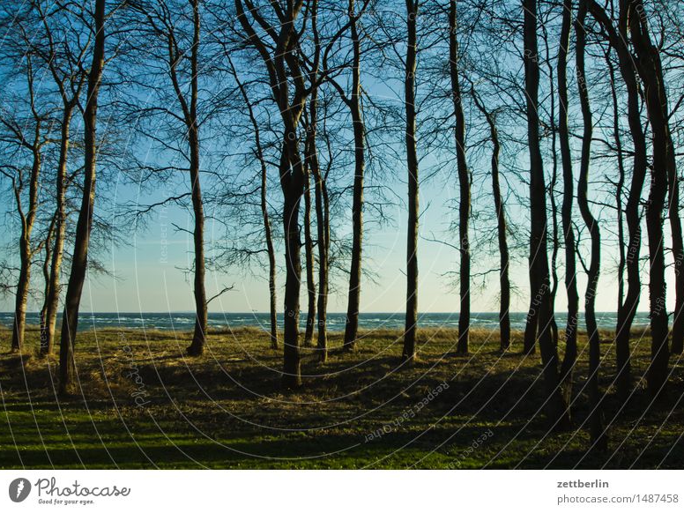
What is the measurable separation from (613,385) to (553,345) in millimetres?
3029

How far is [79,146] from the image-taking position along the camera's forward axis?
63.9 feet

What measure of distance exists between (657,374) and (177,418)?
911cm

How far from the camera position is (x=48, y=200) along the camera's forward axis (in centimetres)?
2082

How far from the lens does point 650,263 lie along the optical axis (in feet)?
35.4

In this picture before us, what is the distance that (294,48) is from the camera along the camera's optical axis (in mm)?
12543

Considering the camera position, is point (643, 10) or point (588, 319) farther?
point (643, 10)

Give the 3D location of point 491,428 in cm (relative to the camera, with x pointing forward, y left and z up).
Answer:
(968, -263, -304)

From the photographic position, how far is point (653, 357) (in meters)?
10.5

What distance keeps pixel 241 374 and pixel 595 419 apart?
896cm

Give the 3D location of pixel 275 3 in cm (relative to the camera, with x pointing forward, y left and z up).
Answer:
(1305, 158, 601)

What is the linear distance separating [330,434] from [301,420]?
1045 millimetres

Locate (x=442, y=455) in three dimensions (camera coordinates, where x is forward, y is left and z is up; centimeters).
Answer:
(828, -151, -300)

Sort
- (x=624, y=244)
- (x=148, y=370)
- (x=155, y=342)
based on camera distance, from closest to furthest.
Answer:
(x=624, y=244), (x=148, y=370), (x=155, y=342)

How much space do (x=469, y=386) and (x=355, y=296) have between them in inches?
219

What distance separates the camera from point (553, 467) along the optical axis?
309 inches

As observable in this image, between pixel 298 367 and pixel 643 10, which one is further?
pixel 298 367

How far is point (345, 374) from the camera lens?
552 inches

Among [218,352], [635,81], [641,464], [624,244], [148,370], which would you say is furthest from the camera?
[218,352]

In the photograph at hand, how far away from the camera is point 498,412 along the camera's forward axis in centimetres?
1104

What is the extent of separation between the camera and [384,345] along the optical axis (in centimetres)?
1779

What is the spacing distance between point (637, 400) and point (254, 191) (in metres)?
14.1

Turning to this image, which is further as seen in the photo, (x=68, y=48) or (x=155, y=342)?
(x=155, y=342)
